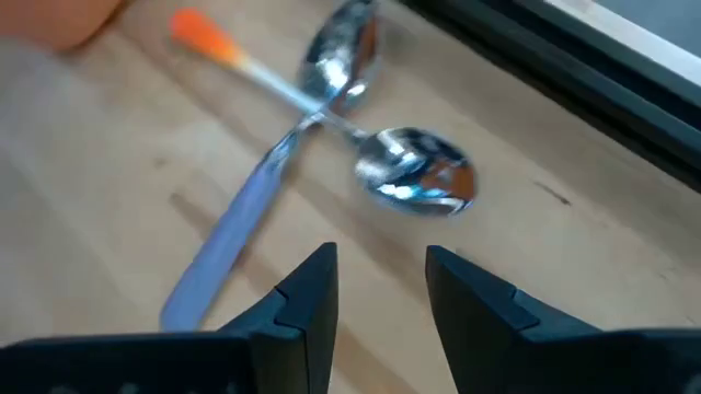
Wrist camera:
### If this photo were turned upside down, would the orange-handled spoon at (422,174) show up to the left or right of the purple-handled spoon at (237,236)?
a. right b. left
b. left

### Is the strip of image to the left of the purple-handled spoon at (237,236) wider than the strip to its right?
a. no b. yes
a. no

